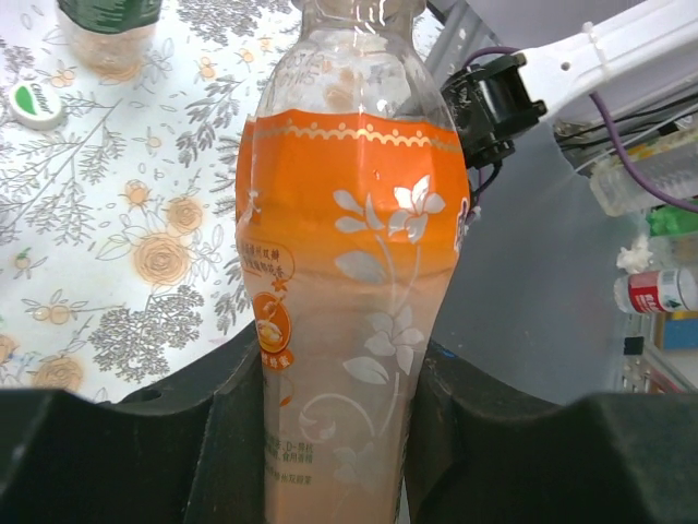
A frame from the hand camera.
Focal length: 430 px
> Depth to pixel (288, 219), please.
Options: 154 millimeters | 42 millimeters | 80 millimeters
80 millimeters
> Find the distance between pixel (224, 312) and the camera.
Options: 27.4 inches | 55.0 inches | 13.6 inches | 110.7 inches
13.6 inches
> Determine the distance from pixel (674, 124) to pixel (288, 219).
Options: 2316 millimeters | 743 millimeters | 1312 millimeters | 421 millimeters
743 millimeters
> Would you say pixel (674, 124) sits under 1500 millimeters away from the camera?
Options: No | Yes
Yes
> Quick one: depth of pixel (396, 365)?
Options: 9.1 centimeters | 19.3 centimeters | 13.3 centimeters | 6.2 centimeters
9.1 centimeters
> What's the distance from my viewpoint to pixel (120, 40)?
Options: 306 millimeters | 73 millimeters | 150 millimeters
306 millimeters
